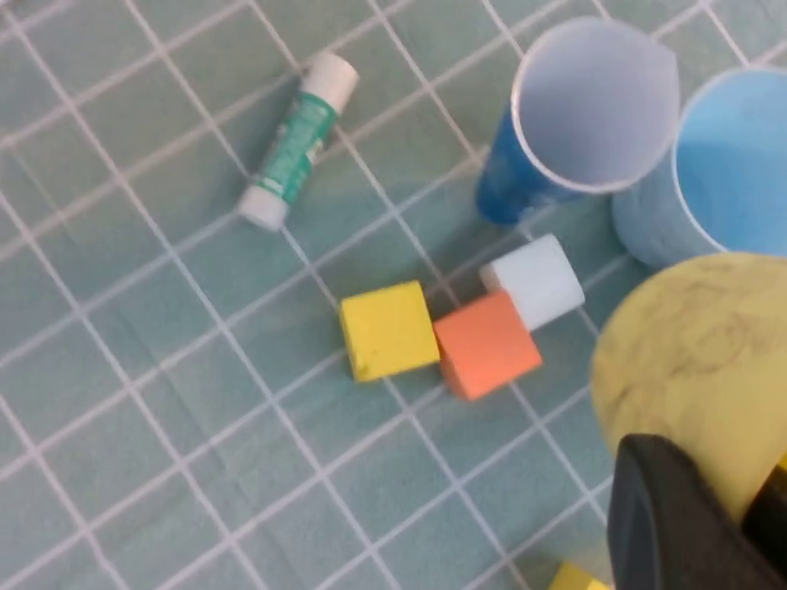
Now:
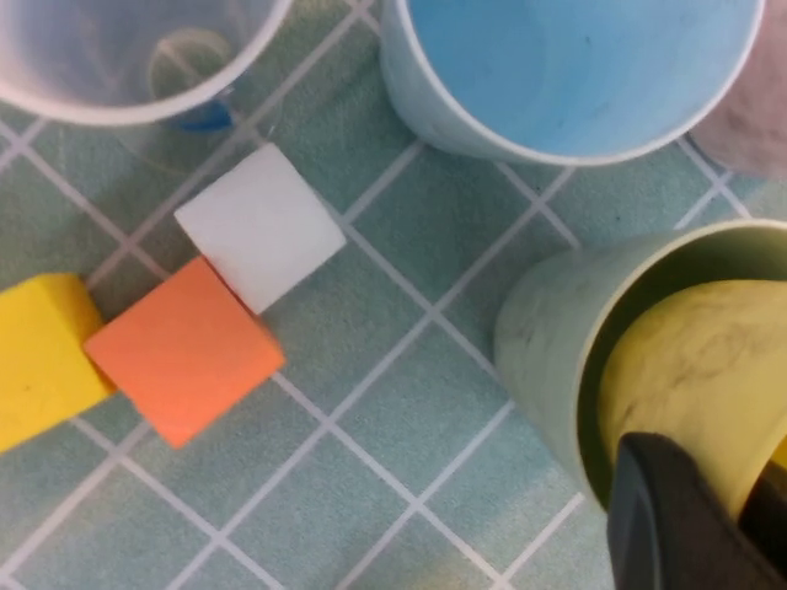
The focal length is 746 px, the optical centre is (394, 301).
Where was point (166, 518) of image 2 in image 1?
[427, 461]
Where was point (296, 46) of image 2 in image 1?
hidden
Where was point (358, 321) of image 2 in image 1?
[571, 361]
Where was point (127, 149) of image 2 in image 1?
[453, 226]
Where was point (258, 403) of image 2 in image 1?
[498, 400]
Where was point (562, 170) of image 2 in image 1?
hidden
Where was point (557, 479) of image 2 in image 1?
hidden
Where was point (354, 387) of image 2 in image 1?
[561, 405]
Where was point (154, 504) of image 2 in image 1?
[421, 450]
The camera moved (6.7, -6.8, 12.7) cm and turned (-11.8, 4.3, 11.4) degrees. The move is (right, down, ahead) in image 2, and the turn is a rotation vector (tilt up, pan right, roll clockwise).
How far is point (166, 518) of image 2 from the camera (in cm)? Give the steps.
In image 1: (427, 461)
Lens distortion: small
Corrected for the turn = (427, 461) rotated by (11.8, -4.3, -11.4) degrees = (386, 302)
Shift in x = 386 - 166 = 220 px
Pixels from centre = 386 - 394 = -8 px
Depth = (focal length * move right - pixels from centre * move ahead) / shift = (746 * 6.7 - (-8) * 12.7) / 220 = (4998.2 - (-101.6)) / 220 = 5099.8 / 220 = 23.2 cm
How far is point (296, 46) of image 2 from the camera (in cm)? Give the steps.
In image 1: hidden, so can't triangulate
Depth by eye ≈ 23.8 cm
